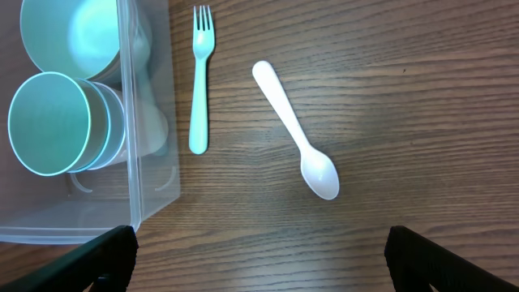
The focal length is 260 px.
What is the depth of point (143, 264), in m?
0.323
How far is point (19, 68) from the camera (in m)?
0.348
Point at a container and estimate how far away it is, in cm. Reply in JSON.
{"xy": [122, 198], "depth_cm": 32.4}
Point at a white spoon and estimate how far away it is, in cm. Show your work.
Pixel: (318, 169)
Edges: (263, 61), (332, 199)
Apparent size = sqrt((332 - 263)^2 + (199 - 61)^2) = 154 px
Real size ≈ 15.8 cm
Depth = focal length * real size / apparent size = 260 * 15.8 / 154 = 26.7 cm
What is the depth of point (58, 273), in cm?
6.1
